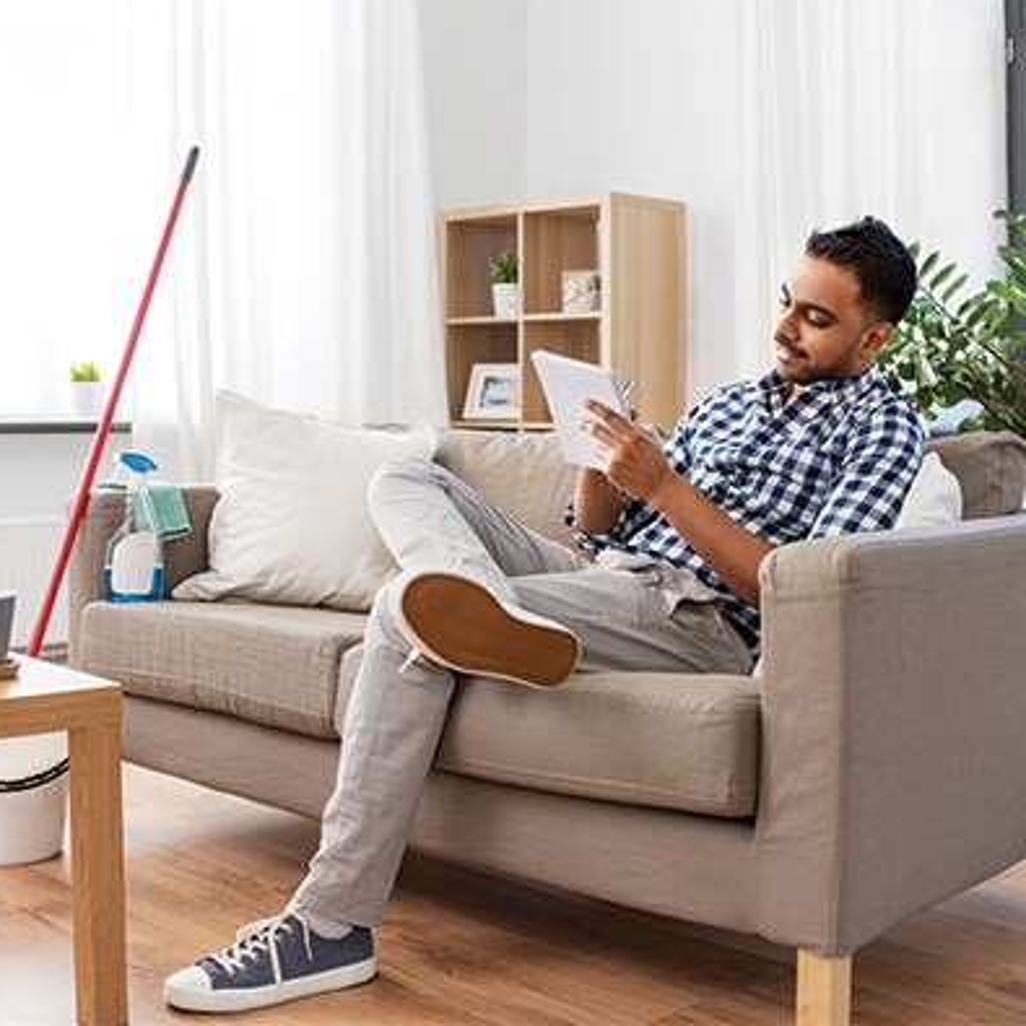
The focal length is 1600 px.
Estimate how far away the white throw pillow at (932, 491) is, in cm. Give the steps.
Edges: (928, 452), (928, 526)
Real size ~ 9.8 cm
Apparent size = 526 - 452 = 74 px
Distance from the camera = focal length * real size / apparent size = 1600 * 9.8 / 74 = 211.9 cm
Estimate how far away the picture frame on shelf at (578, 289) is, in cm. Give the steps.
Edges: (581, 269), (581, 314)
Real size ~ 12.6 cm
Apparent size = 314 - 269 = 45 px
Distance from the camera = focal length * real size / apparent size = 1600 * 12.6 / 45 = 448.0 cm
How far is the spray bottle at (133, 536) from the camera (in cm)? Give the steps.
Edges: (134, 451), (134, 602)
Real size ~ 26.3 cm
Apparent size = 602 - 451 = 151 px
Distance from the camera = focal length * real size / apparent size = 1600 * 26.3 / 151 = 278.7 cm
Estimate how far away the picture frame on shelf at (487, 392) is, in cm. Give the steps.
Edges: (465, 393), (520, 392)
Real size ~ 16.5 cm
Apparent size = sqrt((520 - 465)**2 + (393 - 392)**2) = 55 px
Distance from the camera = focal length * real size / apparent size = 1600 * 16.5 / 55 = 480.0 cm
